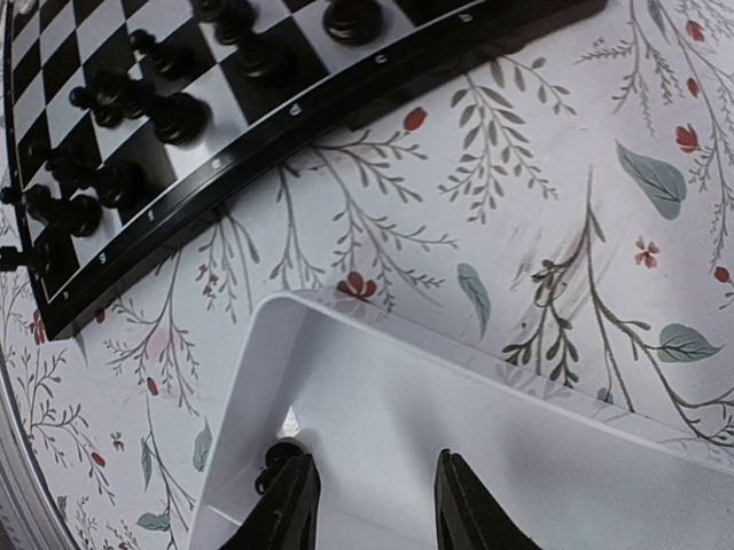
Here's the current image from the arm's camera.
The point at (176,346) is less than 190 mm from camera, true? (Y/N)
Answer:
Y
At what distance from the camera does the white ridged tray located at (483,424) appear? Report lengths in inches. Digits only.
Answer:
4.8
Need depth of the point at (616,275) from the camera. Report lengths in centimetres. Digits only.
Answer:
11.4
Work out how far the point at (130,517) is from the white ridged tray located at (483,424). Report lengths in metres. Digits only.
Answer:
0.187
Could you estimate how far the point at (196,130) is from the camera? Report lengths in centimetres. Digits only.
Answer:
12.1
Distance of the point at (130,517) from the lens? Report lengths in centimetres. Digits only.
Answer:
15.3
